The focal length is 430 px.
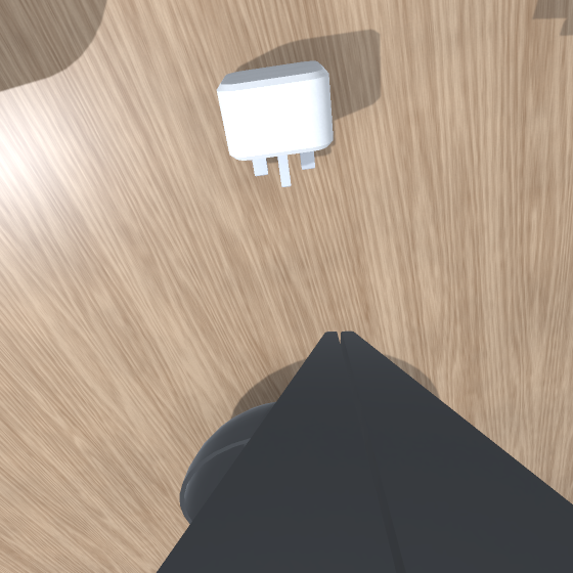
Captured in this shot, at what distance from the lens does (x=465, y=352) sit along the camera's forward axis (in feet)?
0.924

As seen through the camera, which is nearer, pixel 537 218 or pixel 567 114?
pixel 567 114

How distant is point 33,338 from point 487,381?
300 mm

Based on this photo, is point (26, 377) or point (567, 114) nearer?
point (567, 114)

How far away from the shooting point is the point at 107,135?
0.198m

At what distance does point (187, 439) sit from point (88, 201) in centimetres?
19.2

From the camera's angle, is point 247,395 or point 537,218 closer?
point 537,218

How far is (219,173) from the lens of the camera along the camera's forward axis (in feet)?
0.687

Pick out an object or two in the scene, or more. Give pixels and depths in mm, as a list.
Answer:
- charger (277, 115): 158 mm

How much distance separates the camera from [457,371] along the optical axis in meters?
0.291

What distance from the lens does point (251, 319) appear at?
0.854 ft

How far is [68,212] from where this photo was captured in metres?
0.218

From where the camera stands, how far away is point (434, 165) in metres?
0.211

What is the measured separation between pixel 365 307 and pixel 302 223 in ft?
0.225

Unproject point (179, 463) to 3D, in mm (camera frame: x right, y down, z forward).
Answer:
(-84, 139, 337)

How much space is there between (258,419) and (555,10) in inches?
9.58

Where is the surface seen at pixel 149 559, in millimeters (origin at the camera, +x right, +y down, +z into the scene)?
(-135, 269, 420)

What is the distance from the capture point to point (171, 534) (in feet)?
1.300
